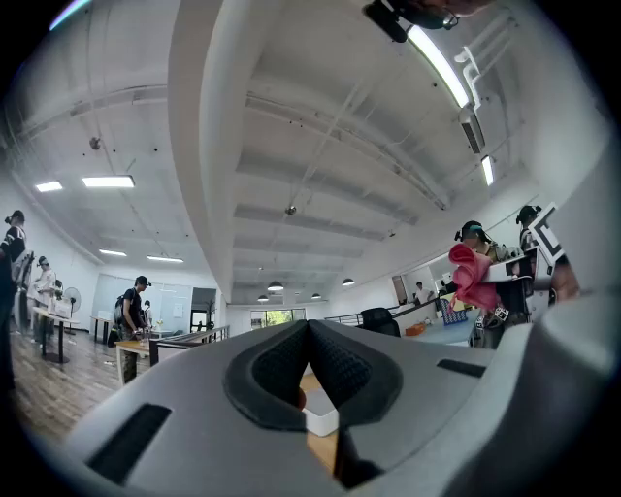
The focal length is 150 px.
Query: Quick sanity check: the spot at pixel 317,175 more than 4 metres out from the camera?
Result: no
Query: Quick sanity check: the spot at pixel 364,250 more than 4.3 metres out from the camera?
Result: yes
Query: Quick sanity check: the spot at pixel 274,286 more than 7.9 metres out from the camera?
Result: no
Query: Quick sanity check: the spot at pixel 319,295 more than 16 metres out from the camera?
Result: no
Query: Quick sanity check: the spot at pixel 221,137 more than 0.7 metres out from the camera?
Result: yes
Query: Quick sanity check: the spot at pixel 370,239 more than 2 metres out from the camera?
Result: yes
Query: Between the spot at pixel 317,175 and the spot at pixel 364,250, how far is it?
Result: That's roughly 4.36 metres.
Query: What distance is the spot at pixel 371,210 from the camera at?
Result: Estimated at 3.51 metres.
